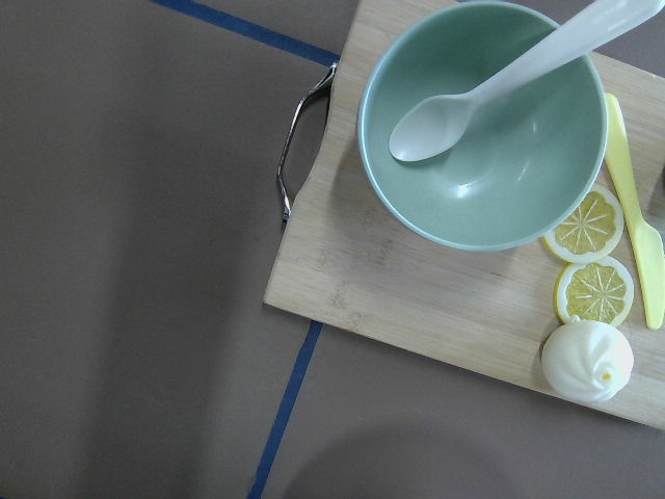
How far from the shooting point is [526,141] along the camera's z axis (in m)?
0.302

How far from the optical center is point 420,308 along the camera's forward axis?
34.4 centimetres

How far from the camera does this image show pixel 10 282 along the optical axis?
342mm

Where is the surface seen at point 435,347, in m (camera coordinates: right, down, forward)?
(0.074, 0.072, 0.348)

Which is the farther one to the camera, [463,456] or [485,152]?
[463,456]

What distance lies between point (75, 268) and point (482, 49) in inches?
12.18

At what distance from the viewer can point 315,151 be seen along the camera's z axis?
1.115ft

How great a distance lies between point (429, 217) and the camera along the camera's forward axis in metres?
0.290

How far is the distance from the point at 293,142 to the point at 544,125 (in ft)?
0.538

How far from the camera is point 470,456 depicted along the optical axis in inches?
14.32

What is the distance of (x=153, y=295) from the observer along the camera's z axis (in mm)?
346

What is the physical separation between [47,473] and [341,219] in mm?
288

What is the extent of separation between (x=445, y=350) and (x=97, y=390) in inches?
10.06

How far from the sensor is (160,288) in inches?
13.60

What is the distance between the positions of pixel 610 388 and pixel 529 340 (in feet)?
0.190

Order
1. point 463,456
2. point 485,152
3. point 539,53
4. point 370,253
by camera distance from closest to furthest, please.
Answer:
point 539,53
point 485,152
point 370,253
point 463,456

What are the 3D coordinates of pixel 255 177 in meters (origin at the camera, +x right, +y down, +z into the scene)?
(-0.056, -0.050, 0.341)

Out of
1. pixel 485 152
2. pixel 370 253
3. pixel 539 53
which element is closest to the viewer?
pixel 539 53

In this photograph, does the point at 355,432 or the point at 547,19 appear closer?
the point at 547,19

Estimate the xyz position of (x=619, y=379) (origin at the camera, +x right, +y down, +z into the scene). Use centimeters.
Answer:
(19.1, 8.8, 32.1)

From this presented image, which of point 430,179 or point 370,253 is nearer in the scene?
point 430,179

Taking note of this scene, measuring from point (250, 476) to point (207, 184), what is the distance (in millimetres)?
219

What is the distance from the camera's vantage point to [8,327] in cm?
34.5
